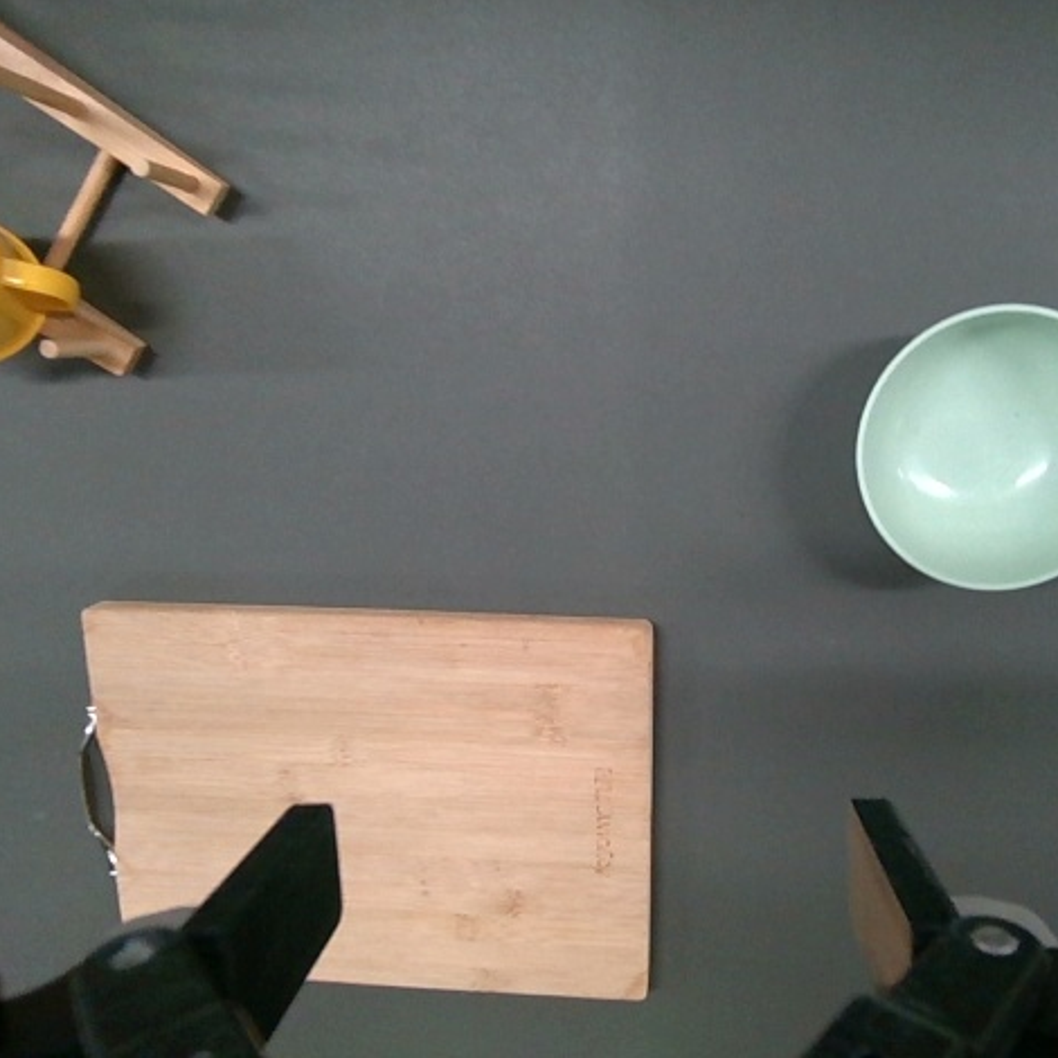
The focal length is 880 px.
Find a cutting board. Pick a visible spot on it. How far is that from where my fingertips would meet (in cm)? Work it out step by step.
Where the fingertips would meet: pixel (596, 857), depth ≈ 16.4 cm
Cutting board: pixel (476, 748), depth ≈ 50.3 cm
Forward = object depth - fingertip depth = 50.3 - 16.4 = 33.9 cm
Right of the fingertips ≈ -9.0 cm
Down from the fingertips ≈ 6.5 cm
Straight-line distance = sqrt(forward^2 + right^2 + down^2) = sqrt(33.9^2 + (-9.0)^2 + 6.5^2) = 35.7 cm
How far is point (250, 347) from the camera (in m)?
0.479
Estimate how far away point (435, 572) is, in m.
0.497
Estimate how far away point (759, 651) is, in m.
0.493
